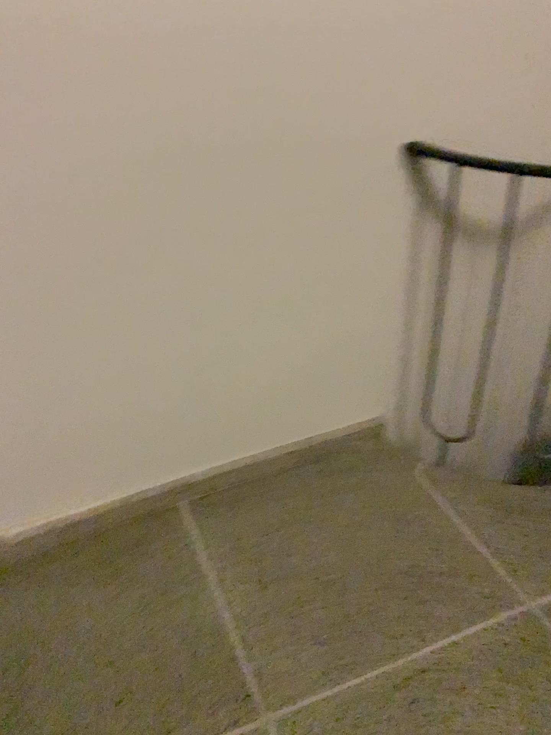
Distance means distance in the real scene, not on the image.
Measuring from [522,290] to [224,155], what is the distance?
1.13 metres

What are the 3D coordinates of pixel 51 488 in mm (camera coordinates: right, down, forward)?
(-594, 343, 1629)

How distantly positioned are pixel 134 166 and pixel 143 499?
0.94 metres

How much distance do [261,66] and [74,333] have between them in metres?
0.73

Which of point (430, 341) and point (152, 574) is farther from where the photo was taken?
point (430, 341)

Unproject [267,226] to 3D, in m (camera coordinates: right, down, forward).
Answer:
(-0.02, -0.32, 1.49)

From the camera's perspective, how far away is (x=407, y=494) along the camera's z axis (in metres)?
1.78

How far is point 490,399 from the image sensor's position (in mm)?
2186

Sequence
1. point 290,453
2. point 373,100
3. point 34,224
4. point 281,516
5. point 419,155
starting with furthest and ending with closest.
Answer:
point 290,453 → point 281,516 → point 419,155 → point 373,100 → point 34,224

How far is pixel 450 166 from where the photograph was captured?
5.28 feet

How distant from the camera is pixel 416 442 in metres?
2.04

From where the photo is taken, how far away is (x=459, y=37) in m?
1.44

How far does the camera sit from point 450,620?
1.43m

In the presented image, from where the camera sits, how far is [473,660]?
1353mm

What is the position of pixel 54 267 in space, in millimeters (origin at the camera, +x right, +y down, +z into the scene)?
(-482, -203, 1339)

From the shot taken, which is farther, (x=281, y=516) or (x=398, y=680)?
(x=281, y=516)

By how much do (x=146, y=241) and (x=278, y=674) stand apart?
3.31ft

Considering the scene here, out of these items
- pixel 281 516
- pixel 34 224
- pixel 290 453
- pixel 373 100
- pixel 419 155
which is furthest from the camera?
pixel 290 453

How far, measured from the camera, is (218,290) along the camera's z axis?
5.02 feet

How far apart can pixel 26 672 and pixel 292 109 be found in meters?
1.40

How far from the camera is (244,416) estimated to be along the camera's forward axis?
69.8 inches

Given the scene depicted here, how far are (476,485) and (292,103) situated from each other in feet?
3.87

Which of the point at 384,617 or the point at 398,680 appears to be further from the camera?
the point at 384,617
